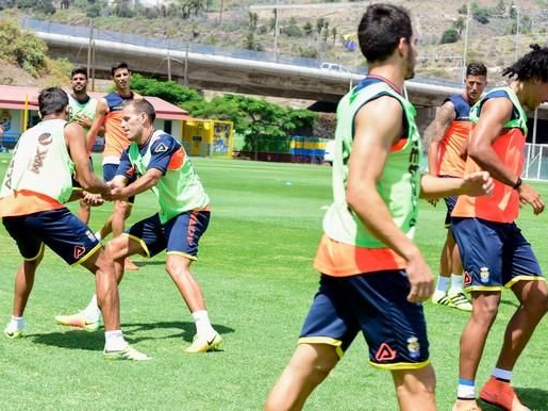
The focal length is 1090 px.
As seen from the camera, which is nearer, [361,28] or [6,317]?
[361,28]

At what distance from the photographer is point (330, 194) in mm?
32897

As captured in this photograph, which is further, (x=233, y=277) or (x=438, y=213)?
(x=438, y=213)

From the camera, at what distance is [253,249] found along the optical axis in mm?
16096

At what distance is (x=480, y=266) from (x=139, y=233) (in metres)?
3.22

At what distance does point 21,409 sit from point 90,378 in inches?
37.6

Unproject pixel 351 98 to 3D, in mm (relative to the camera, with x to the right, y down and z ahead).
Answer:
(350, -482, 4912)

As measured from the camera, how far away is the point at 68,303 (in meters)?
10.6

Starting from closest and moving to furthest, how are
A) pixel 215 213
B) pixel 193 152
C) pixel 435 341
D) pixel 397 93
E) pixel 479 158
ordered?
pixel 397 93
pixel 479 158
pixel 435 341
pixel 215 213
pixel 193 152

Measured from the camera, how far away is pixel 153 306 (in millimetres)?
10687

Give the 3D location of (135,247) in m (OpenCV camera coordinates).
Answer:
(-1.14, 0.35, 9.01)

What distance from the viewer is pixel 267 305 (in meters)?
11.0

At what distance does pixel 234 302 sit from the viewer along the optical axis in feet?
36.3

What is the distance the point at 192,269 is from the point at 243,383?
6.02 m

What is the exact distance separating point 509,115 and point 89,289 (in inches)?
234

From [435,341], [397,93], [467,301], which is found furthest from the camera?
[467,301]

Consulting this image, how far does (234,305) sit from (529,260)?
431 centimetres

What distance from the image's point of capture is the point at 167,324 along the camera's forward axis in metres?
9.81

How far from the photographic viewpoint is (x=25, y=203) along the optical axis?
27.5ft

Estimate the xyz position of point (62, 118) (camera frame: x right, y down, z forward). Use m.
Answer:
(-1.67, -0.68, 8.60)

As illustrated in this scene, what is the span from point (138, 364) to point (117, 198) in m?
1.52

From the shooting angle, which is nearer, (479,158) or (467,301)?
(479,158)

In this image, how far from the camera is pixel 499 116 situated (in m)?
6.86
